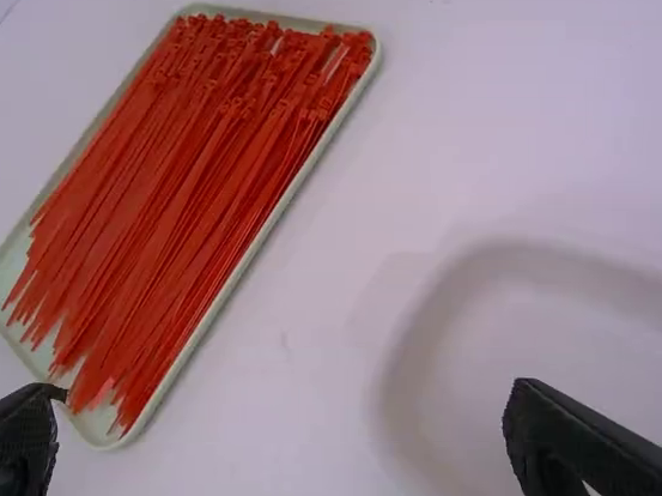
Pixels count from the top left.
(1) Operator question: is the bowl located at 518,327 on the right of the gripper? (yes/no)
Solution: Yes
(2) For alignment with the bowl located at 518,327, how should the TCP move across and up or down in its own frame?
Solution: 12.5 centimetres to the right, 7.9 centimetres down
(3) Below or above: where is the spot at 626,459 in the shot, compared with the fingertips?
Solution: Below
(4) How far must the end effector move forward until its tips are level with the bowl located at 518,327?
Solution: 13.3 centimetres
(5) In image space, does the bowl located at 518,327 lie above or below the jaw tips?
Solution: Above
